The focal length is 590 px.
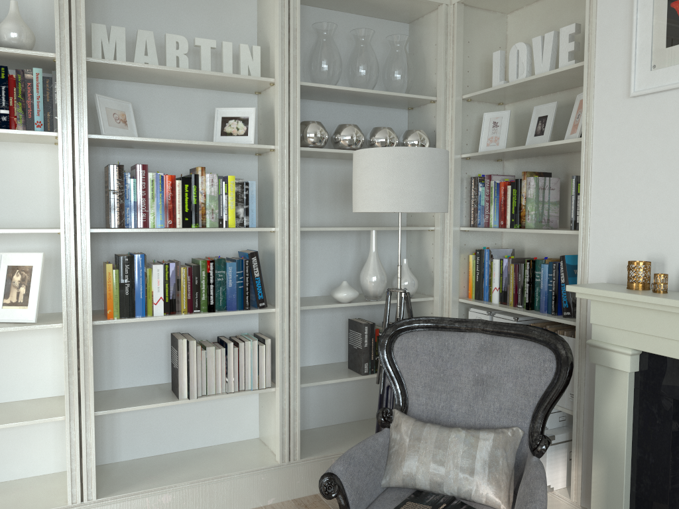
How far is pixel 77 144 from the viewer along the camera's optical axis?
8.11ft

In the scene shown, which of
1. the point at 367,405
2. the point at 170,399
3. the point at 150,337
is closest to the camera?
the point at 170,399

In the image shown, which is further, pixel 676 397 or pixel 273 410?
pixel 273 410

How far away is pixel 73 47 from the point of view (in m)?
2.44

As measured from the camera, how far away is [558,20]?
3.09 m

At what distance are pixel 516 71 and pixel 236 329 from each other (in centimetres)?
201

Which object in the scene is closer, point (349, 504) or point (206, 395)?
point (349, 504)

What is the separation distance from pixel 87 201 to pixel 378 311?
5.99 ft

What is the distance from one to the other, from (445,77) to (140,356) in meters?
2.23

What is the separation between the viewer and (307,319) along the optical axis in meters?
3.42

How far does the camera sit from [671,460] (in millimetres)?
2067

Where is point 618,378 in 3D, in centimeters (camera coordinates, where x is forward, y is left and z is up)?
(220, -105, -47)

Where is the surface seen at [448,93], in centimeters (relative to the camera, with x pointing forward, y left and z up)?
(330, -61, 90)

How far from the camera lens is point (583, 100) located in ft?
8.18

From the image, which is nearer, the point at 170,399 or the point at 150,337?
the point at 170,399

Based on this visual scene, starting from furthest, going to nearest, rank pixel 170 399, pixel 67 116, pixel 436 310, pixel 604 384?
pixel 436 310, pixel 170 399, pixel 67 116, pixel 604 384

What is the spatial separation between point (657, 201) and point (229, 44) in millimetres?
2046

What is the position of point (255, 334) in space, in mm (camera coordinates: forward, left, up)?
(3100, 442, -421)

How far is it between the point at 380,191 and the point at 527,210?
939 mm

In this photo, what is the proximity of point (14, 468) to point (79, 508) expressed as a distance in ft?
1.54

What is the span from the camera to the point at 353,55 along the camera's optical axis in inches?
128

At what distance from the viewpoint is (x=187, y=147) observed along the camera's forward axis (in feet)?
9.43

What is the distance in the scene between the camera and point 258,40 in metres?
3.17
